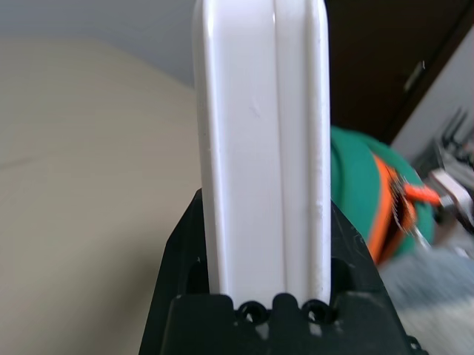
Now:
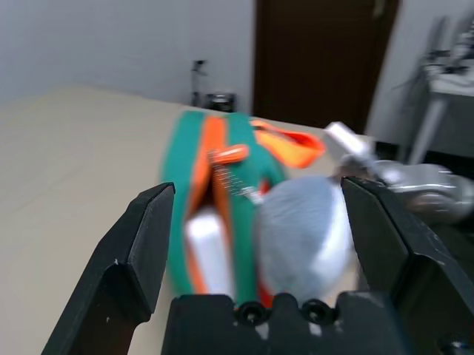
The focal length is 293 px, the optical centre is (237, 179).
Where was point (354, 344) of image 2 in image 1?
on the gripper
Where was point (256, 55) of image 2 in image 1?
hidden
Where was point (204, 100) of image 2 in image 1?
hidden
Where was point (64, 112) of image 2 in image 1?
[121, 77]
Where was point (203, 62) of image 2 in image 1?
hidden
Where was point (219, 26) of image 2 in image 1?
hidden
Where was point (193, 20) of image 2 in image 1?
hidden
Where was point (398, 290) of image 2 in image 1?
on the gripper
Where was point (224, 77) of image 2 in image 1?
hidden
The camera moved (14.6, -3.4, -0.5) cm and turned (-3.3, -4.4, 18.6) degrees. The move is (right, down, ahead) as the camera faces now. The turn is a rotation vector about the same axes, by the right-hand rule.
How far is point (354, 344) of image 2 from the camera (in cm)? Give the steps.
Same point in image 1: it moves with the camera, so can't triangulate
Depth by eye ≈ 5.8 cm
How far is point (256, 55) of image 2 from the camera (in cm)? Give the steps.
Same point in image 1: hidden, so can't triangulate
Depth by eye ≈ 225.9 cm
